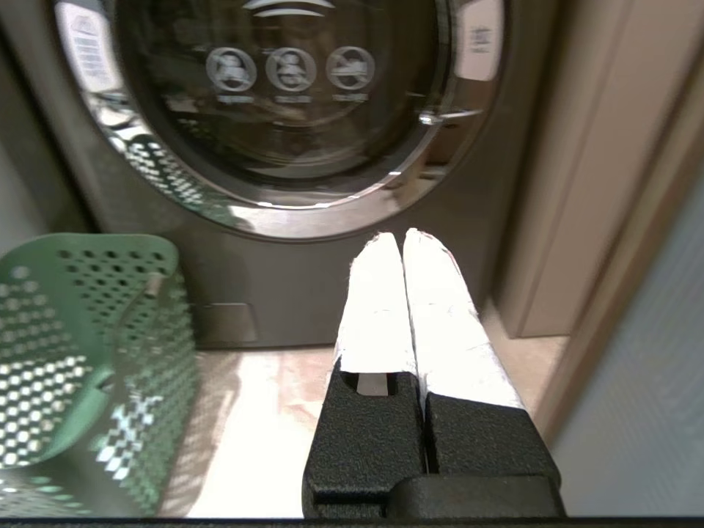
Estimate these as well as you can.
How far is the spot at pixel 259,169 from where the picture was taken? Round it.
0.69 m.
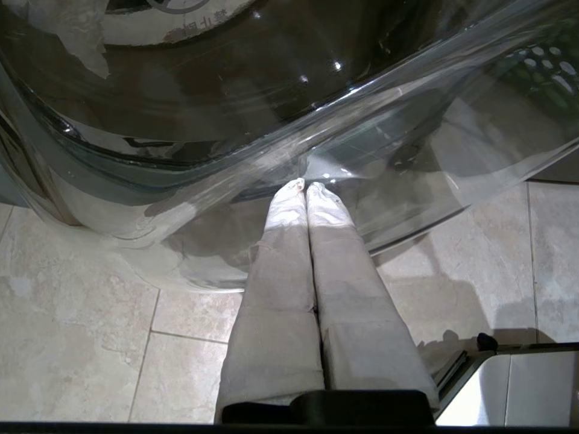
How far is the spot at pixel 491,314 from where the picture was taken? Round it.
0.70 m.
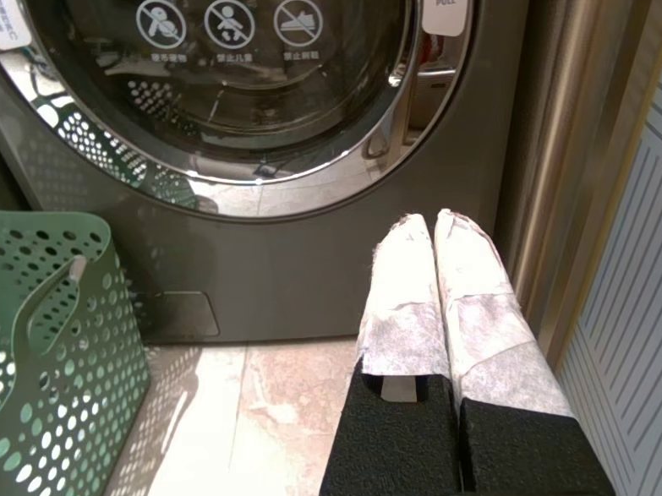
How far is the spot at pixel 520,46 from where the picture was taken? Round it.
0.63 m.
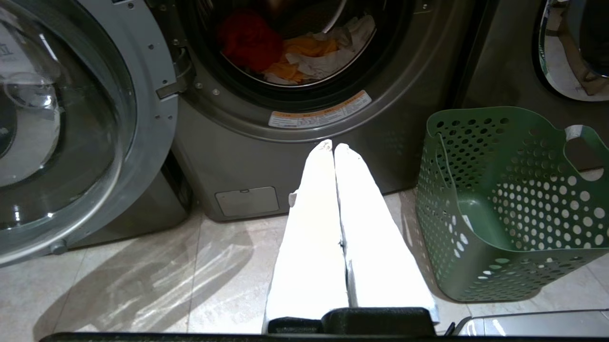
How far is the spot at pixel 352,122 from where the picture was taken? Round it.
0.73 m.
